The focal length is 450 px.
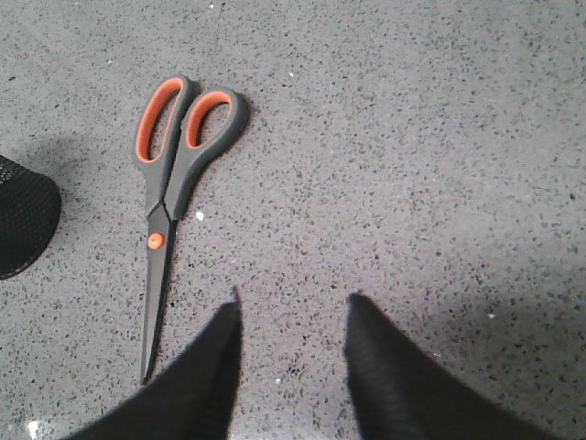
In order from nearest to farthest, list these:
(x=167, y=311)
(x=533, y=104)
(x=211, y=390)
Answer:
(x=211, y=390) < (x=533, y=104) < (x=167, y=311)

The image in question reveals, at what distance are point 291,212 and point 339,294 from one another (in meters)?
0.06

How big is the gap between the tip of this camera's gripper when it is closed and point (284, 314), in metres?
0.12

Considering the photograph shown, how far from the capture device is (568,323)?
0.20 m

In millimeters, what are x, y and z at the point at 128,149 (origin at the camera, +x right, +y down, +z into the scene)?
(-119, -43, 321)

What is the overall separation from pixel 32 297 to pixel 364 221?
223mm

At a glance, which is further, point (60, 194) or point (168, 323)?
point (60, 194)

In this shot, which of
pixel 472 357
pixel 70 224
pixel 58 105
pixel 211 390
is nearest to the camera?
pixel 211 390

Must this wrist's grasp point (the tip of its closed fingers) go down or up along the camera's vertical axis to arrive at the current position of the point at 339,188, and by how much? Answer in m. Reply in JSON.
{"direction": "up", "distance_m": 0.044}

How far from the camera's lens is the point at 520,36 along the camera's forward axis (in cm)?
25.7

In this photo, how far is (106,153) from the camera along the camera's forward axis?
1.069 ft

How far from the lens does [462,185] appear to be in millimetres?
234

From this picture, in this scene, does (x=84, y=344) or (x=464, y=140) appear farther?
(x=84, y=344)

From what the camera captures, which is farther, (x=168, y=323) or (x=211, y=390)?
(x=168, y=323)

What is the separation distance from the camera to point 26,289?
11.86 inches

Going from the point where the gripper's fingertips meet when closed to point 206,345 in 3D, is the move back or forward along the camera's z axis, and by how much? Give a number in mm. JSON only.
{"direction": "back", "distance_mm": 24}

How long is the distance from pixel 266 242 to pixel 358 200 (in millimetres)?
58

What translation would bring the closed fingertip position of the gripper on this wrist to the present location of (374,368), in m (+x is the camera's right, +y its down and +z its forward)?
(0.017, 0.004, -0.014)

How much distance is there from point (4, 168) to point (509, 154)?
0.30 m

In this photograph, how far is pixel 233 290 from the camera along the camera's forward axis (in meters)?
0.25

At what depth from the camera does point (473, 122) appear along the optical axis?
245 mm

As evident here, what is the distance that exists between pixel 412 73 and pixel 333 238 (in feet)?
0.37

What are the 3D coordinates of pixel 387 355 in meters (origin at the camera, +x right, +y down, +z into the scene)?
(0.019, 0.030, 0.094)

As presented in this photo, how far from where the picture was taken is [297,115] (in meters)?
0.29

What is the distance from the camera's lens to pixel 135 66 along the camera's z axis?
35.3cm

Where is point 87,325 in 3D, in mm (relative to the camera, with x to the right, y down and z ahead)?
(-127, 70, 275)

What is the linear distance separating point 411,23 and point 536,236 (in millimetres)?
154
